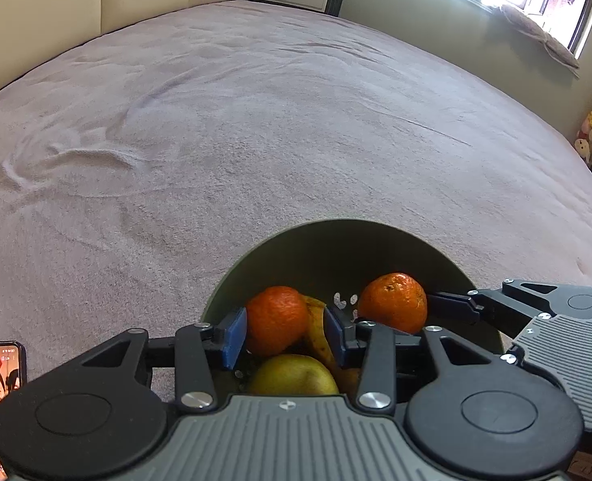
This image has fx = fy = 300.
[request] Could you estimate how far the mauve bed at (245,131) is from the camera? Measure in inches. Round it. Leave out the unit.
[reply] 15
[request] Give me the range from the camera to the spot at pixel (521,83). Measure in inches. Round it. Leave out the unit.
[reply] 58
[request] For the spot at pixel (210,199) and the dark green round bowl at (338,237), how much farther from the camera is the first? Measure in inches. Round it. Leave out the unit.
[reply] 4
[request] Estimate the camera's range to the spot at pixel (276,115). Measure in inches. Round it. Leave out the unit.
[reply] 16
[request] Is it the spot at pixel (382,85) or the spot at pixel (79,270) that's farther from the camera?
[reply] spot at pixel (382,85)
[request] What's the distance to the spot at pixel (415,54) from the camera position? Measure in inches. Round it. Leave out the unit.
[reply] 38
